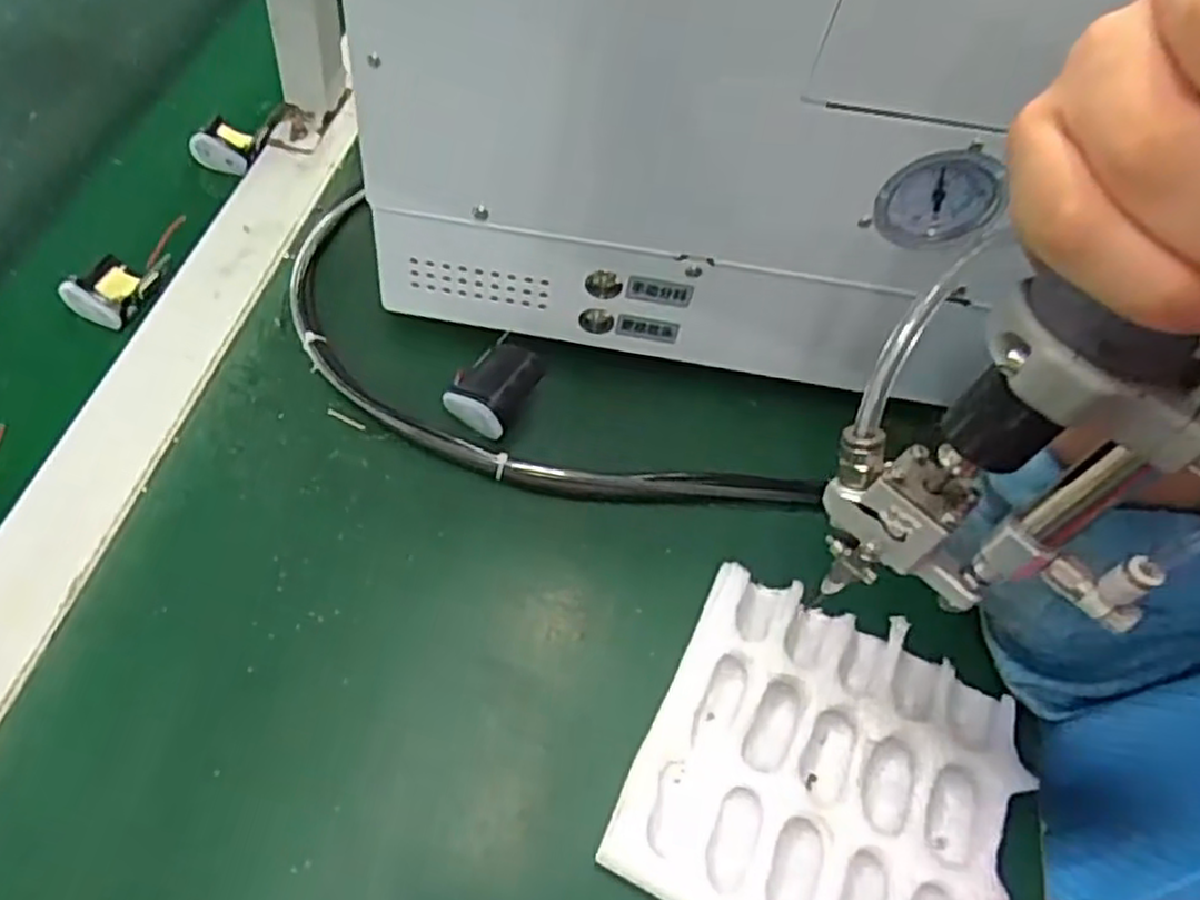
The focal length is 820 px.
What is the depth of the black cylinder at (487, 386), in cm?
40.9
